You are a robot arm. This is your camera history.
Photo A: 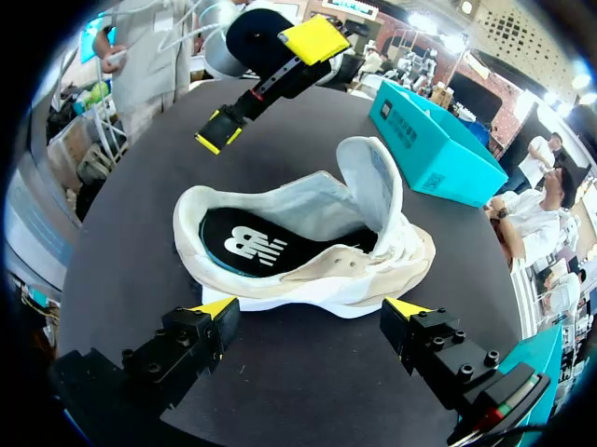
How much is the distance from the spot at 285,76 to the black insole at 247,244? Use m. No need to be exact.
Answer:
0.15 m
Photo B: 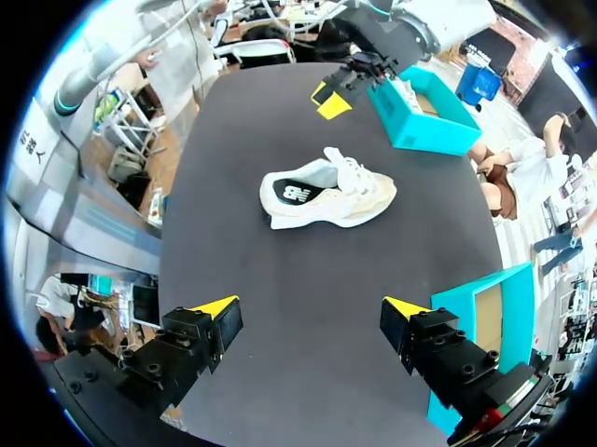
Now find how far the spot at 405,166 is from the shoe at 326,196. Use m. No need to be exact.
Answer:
0.30 m
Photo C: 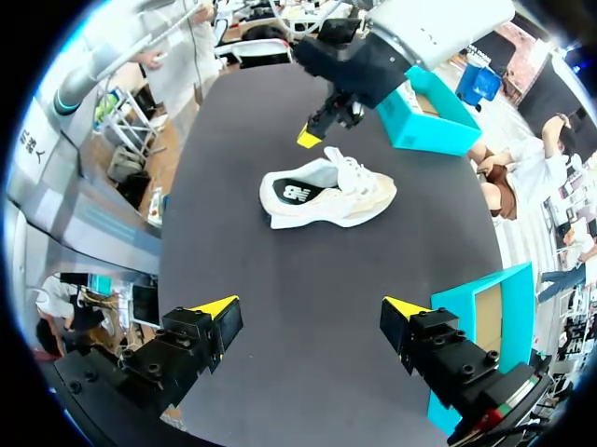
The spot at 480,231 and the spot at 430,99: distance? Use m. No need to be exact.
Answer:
0.58 m
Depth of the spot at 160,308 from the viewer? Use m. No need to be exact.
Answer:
0.34 m
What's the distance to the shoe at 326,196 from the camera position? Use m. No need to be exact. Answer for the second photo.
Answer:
0.32 m
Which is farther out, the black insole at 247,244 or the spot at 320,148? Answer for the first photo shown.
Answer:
the spot at 320,148
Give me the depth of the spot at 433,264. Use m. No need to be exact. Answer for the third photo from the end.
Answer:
0.27 m
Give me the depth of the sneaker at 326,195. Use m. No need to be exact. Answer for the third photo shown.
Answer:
0.32 m
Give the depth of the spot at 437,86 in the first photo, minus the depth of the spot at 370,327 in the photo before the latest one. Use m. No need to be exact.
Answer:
2.70 m
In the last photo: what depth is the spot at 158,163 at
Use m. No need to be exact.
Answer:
1.40 m
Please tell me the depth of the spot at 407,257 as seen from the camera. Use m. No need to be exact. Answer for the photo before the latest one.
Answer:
0.40 m
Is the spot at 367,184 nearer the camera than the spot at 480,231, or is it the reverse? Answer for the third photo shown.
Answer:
the spot at 367,184
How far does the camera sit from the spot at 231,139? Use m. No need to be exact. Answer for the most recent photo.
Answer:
0.50 m
